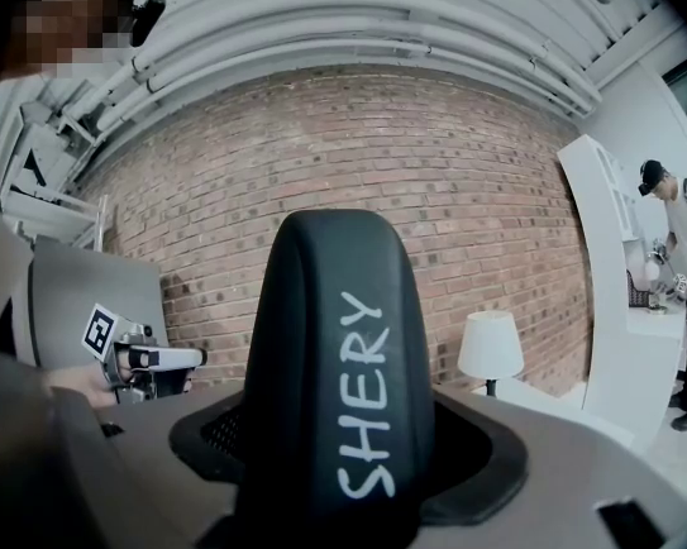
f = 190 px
Query: I'm trying to tell which is farther from the camera, point (313, 320) or point (492, 261).
Result: point (492, 261)
Query: Need depth of point (386, 147) from the camera. Answer in centimetres. Round it. Leave out the unit.
Result: 75
Query: Along the viewing direction, how far away is point (222, 243) in centimetres? Round it. Leave out the unit.
Result: 69
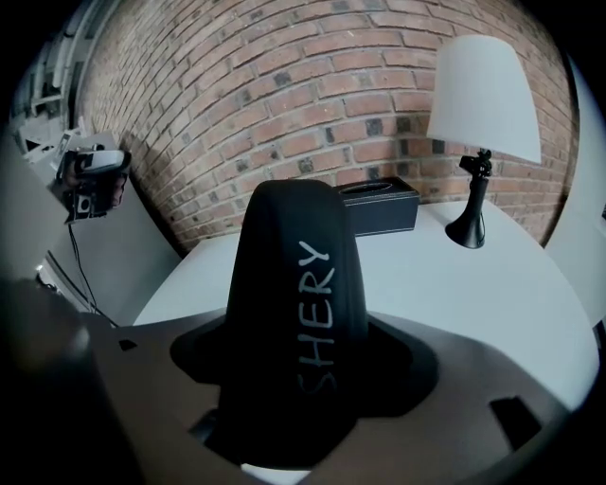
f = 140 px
Query: I'm trying to tell which is farther from the camera, point (312, 139) or point (416, 314).
Result: point (312, 139)
Query: Need depth of point (432, 260) from the camera. Answer in centimetres. Round it. Leave out the unit.
Result: 22
Query: Along the viewing direction, how far away is point (198, 146) in centimetres? Round it. Leave out the unit.
Result: 36
